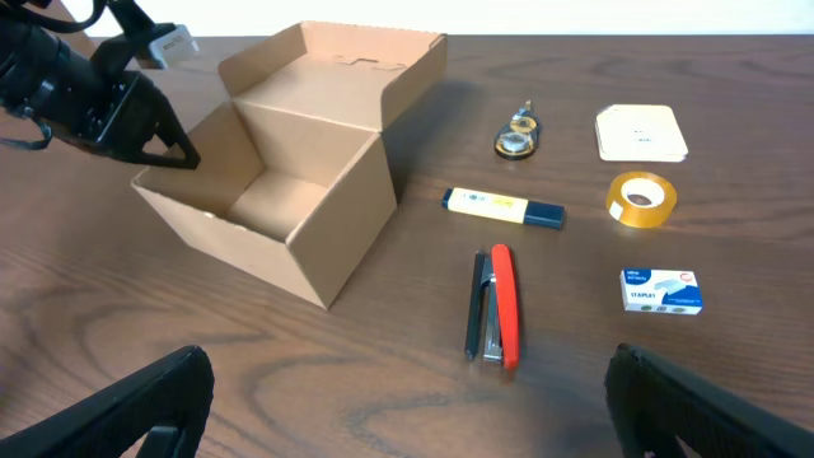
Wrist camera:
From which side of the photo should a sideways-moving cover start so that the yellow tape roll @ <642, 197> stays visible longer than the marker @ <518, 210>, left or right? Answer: left
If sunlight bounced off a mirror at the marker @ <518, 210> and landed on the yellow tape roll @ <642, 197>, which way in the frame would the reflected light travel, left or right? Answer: right
